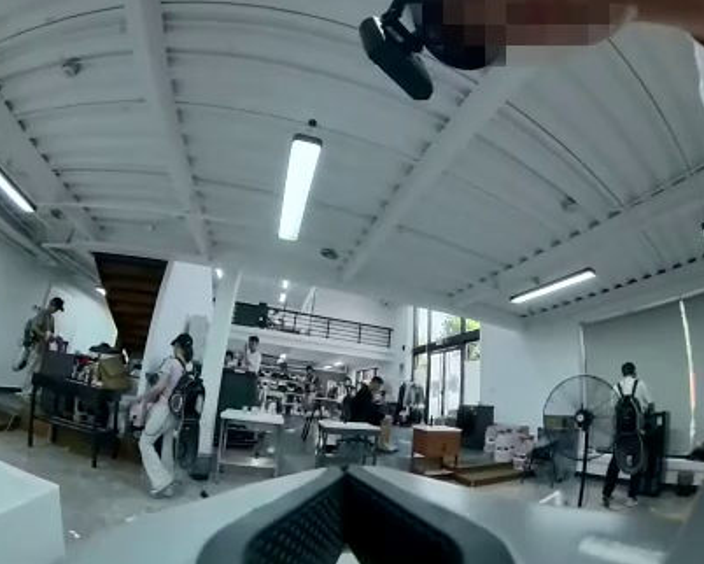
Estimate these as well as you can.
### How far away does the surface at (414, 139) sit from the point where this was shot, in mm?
Looks like 1898 mm.

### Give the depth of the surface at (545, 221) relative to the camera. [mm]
2411 mm.

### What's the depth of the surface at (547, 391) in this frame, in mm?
Roughly 3839 mm from the viewpoint.

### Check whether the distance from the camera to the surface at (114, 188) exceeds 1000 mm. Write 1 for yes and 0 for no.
1

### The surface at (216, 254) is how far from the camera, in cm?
Roughly 335.3 cm.

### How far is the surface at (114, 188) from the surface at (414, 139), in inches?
Just about 119.5 in.

